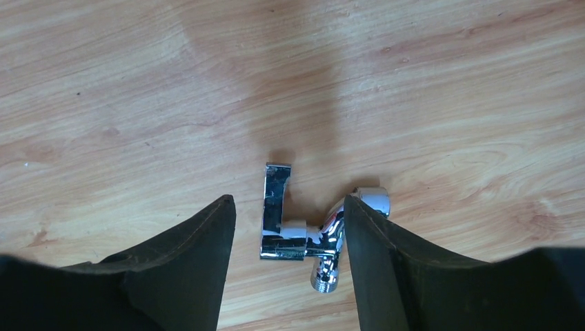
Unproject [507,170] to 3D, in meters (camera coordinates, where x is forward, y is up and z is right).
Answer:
(0.190, -0.004, 0.141)

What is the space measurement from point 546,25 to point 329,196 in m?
0.149

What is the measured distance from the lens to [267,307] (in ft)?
0.819

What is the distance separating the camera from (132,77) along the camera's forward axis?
162mm

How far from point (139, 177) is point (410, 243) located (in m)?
0.170

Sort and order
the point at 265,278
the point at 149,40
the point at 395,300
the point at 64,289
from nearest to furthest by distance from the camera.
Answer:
the point at 64,289 → the point at 395,300 → the point at 149,40 → the point at 265,278

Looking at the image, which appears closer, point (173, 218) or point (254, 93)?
point (254, 93)

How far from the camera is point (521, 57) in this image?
15.8 centimetres

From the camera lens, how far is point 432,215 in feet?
0.676

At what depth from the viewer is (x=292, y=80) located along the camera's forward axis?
163 mm

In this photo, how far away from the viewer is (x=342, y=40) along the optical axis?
15.4 centimetres

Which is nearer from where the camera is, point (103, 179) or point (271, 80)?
point (271, 80)

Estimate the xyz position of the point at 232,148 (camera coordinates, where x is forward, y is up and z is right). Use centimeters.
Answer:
(18.2, 0.9, -3.5)

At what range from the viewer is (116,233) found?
21.2 centimetres

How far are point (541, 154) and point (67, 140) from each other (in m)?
0.294

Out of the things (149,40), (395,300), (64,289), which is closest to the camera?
(64,289)

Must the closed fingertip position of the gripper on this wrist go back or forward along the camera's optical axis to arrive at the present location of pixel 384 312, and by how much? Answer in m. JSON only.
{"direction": "back", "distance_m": 0.069}

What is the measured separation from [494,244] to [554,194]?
52 mm

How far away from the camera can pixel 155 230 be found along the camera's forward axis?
211 millimetres

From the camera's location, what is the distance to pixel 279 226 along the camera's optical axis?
0.185 metres

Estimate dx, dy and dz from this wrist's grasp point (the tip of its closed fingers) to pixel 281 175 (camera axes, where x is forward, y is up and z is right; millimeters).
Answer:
(27, 11, 1)

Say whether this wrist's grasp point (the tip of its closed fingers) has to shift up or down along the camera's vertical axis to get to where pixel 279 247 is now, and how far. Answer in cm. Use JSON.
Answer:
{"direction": "down", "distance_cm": 3.5}

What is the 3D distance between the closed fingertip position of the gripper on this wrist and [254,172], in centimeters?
4.5

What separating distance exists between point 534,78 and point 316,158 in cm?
12.9

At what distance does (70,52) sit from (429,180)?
0.222 metres

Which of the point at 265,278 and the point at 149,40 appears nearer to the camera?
the point at 149,40

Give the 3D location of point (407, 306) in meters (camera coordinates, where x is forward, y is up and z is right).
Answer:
(0.065, -0.031, 0.026)
